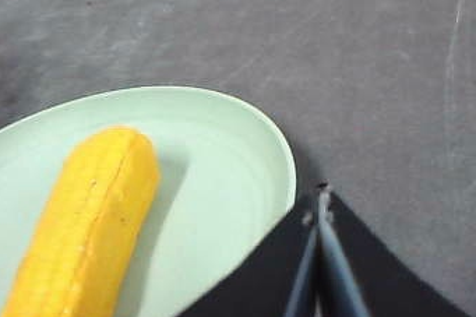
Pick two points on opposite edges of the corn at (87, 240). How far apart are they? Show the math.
Real size ≈ 4.1 cm
Endpoints: (38, 221), (131, 257)
Size in the image = √((131 − 38)² + (257 − 221)²) = 100 px
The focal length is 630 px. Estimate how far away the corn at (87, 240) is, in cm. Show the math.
Depth = focal length × real size / size in the image = 630 × 4.1 / 100 = 25.8 cm
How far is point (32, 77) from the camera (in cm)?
45.2
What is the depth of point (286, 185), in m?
0.286
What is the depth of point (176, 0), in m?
0.526
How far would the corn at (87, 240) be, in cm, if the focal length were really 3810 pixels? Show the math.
Depth = focal length × real size / size in the image = 3810 × 4.1 / 100 = 156.2 cm
